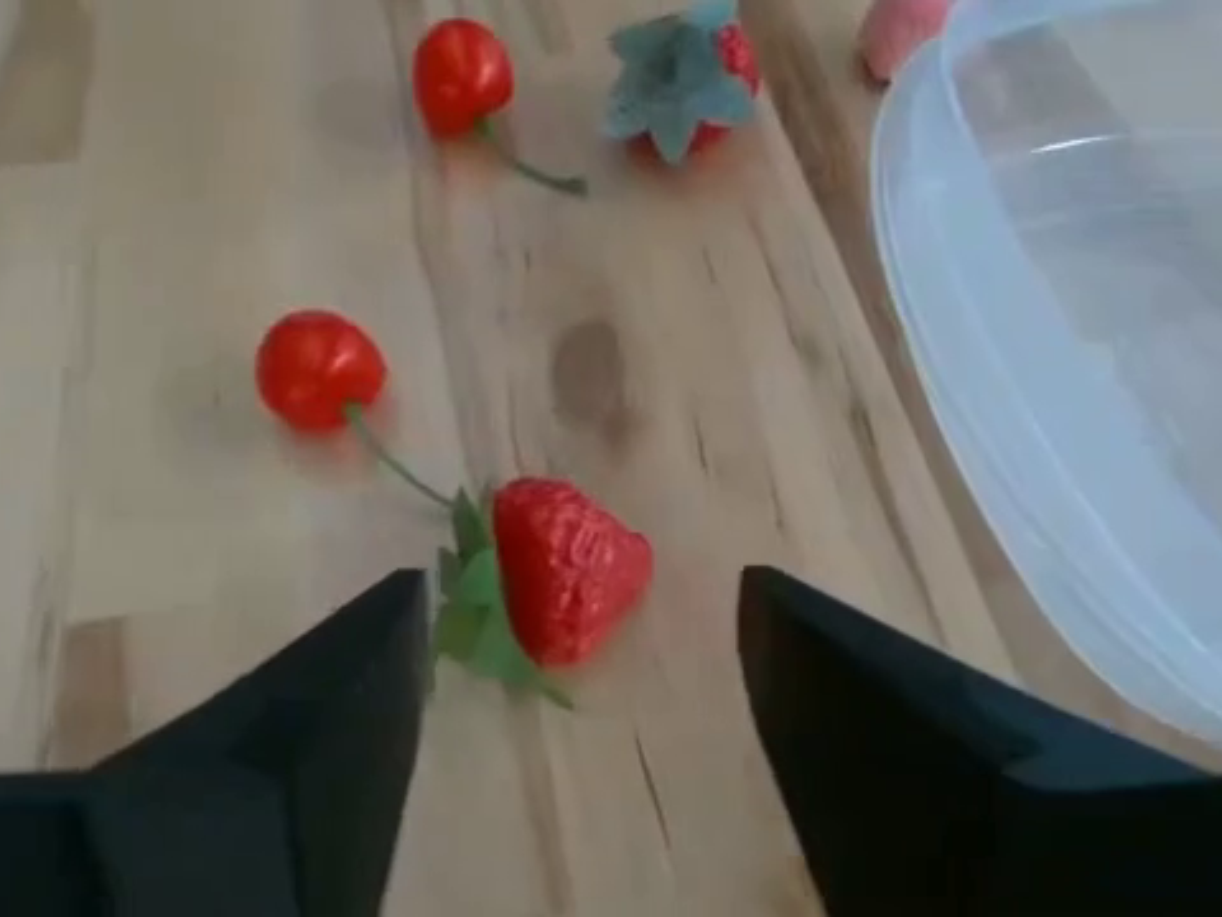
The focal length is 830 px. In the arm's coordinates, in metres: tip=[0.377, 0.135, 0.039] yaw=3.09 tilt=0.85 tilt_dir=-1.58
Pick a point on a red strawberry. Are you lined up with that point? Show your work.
Red strawberry: at (561, 566)
Where the gripper would land if lowered vertically: (579, 668)
Error right in the picture ≈ -0.003 m
Error up in the picture ≈ 0.014 m
Picture right, in the arm's axes = (cos(yaw), sin(yaw)) = (cos(3.09), sin(3.09)) = (-0.999, 0.052)
Picture up, in the arm's axes = (-sin(yaw), cos(yaw)) = (-0.052, -0.999)
Move = error right × picture right + error up × picture up = -0.003 × (-0.999, 0.052) + 0.014 × (-0.052, -0.999) = (0.002, -0.014) m
Target = tip + move = (0.377, 0.135) + (0.002, -0.014) = (0.379, 0.121) m
Distance to move = √(0.002² + (-0.014)²) = 0.014 m
Lined up (within 0.02 m)? 0.014 < 0.02, so yes
